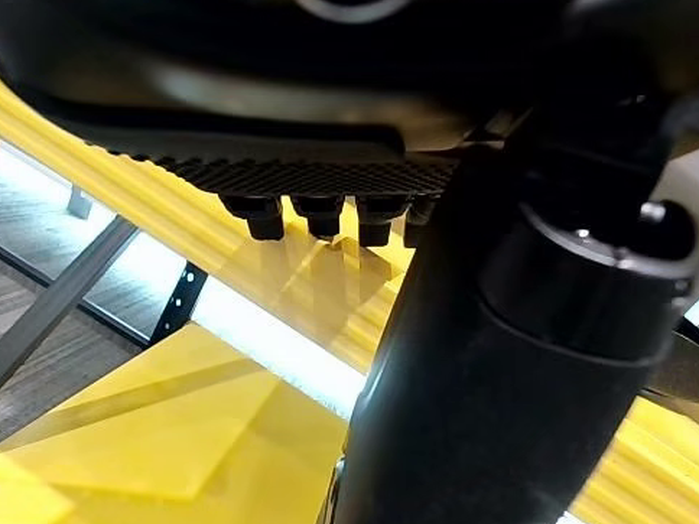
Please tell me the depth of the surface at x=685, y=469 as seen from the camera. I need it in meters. Around 0.177 m.
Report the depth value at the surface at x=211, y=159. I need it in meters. Around 0.070 m.
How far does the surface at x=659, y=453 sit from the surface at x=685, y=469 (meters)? Around 0.016 m.
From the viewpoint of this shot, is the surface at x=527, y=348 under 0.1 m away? Yes.
